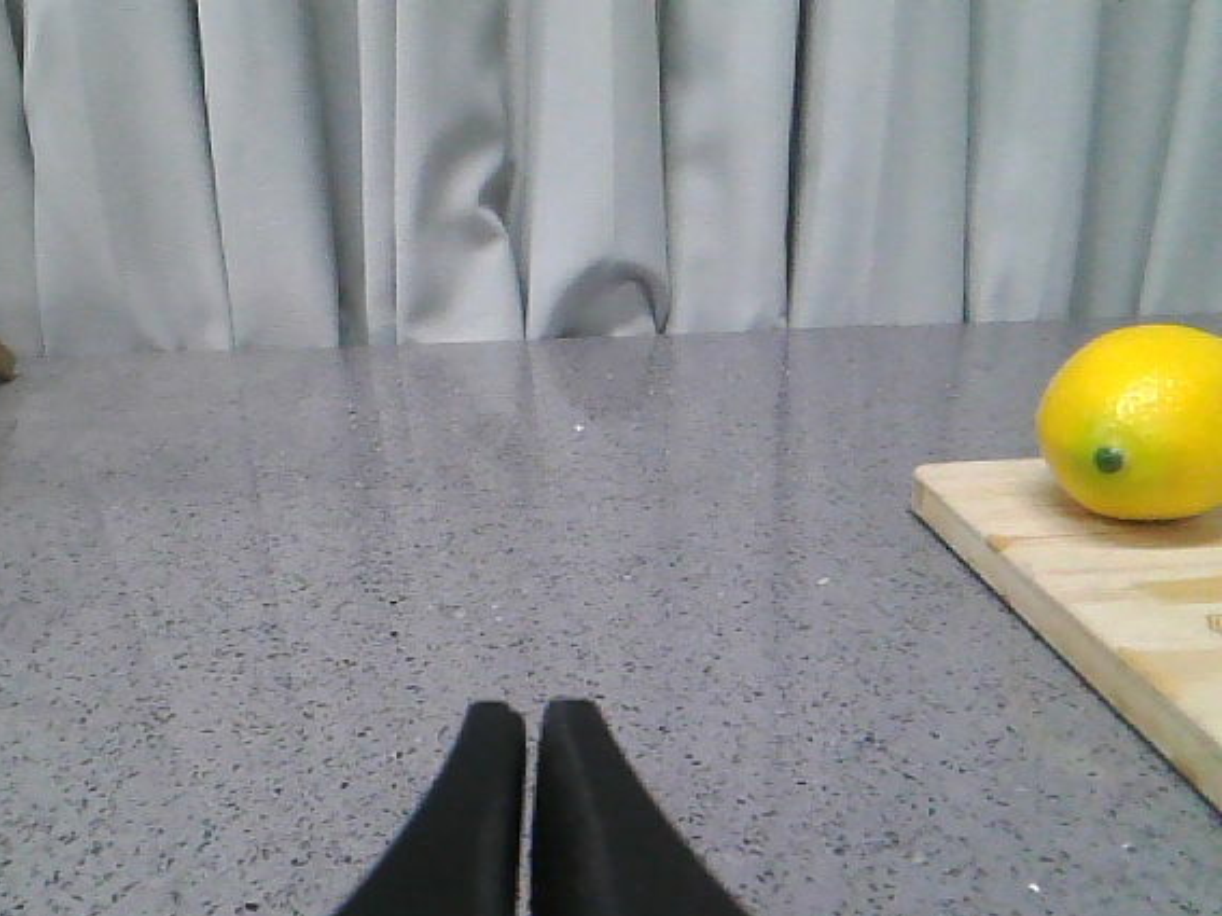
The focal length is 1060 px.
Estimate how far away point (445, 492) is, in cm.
46.8
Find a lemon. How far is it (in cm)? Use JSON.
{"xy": [1128, 421], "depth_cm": 32.8}
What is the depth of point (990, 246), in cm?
72.7
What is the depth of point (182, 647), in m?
0.34
